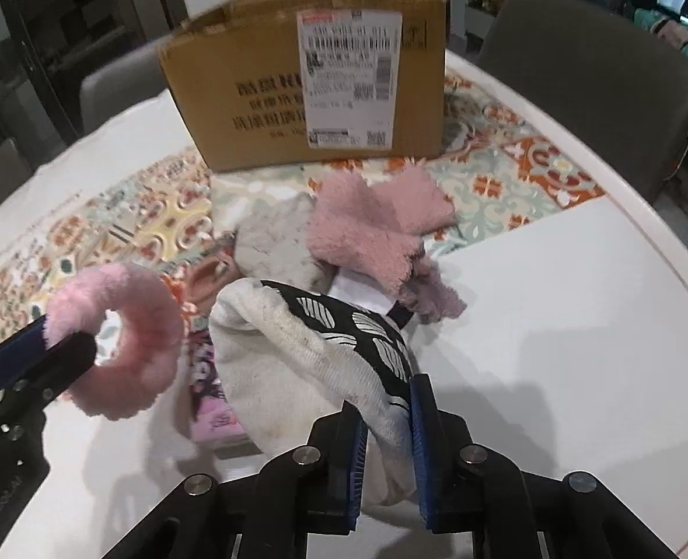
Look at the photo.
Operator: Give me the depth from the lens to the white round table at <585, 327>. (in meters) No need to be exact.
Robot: 0.19 m
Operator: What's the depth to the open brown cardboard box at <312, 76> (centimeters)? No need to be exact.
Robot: 24 cm
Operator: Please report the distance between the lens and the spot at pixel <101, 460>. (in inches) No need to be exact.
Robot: 8 in
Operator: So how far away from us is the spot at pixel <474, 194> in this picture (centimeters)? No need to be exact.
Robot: 27 cm
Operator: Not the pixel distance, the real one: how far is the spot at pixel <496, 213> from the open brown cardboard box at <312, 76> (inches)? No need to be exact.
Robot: 7 in
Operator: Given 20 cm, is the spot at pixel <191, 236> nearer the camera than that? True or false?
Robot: false
